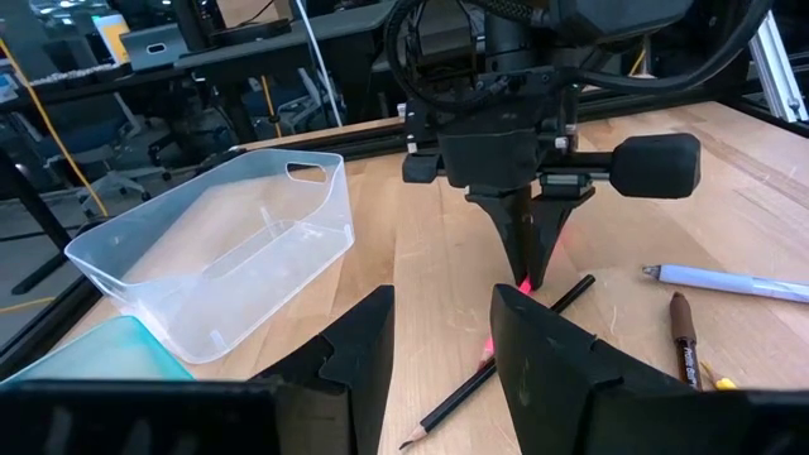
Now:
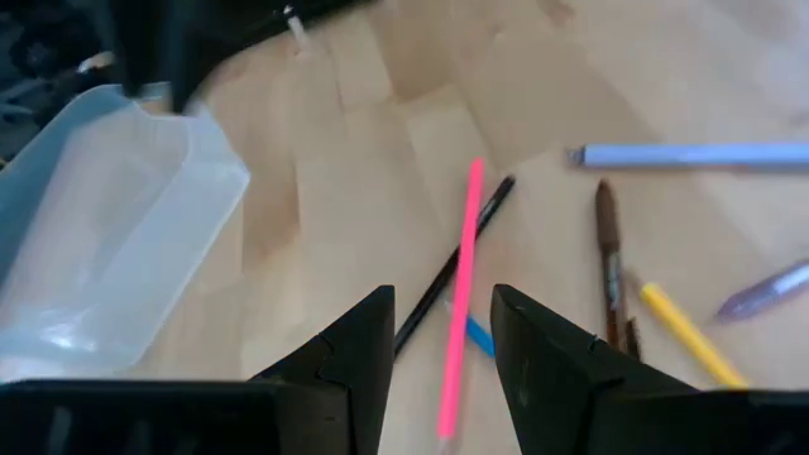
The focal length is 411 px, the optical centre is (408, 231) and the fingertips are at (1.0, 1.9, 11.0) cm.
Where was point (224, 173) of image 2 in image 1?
[339, 230]
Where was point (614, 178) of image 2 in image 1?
[687, 294]
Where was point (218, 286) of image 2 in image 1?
[306, 314]
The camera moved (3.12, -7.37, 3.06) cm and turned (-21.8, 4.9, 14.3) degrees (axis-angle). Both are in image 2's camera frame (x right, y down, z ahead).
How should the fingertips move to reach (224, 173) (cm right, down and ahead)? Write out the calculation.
Same point in image 1: (339, 230)
Lens distortion: small
With the camera's turn undone = (339, 230) rotated by (21.8, -4.9, -14.3) degrees = (277, 90)
Parallax in y = 90 - 173 = -83 px
Pixels from centre = 90 - 231 = -141 px
Depth = (focal length × move down - pixels from centre × move ahead) / parallax = (411 × (-7.37) - (-141) × 3.06) / (-83) = (-3029.07 - (-431.46)) / (-83) = -2597.61 / (-83) = 31.3 cm
Right of the camera = (x - centre x) × depth / focal length = (224 - 408) × 31.3 / 411 = -14.0 cm
Down from the camera = (y - centre y) × depth / focal length = (173 - 231) × 31.3 / 411 = -4.4 cm
Offset = (right, down, depth) - fingertips = (-14.0, -4.4, 31.3) - (1.0, 1.9, 11.0) = (-15.0, -6.3, 20.3) cm
Between the fingers? no
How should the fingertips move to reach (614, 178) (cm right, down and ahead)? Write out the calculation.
Same point in image 1: (687, 294)
Lens distortion: small
With the camera's turn undone = (687, 294) rotated by (21.8, -4.9, -14.3) degrees = (637, 71)
Parallax in y = 71 - 178 = -107 px
Pixels from centre = 71 - 231 = -160 px
Depth = (focal length × move down - pixels from centre × move ahead) / parallax = (411 × (-7.37) - (-160) × 3.06) / (-107) = (-3029.07 - (-489.6)) / (-107) = -2539.47 / (-107) = 23.7 cm
Right of the camera = (x - centre x) × depth / focal length = (614 - 408) × 23.7 / 411 = 11.9 cm
Down from the camera = (y - centre y) × depth / focal length = (178 - 231) × 23.7 / 411 = -3.1 cm
Offset = (right, down, depth) - fingertips = (11.9, -3.1, 23.7) - (1.0, 1.9, 11.0) = (10.9, -5.0, 12.7) cm
Between the fingers? no
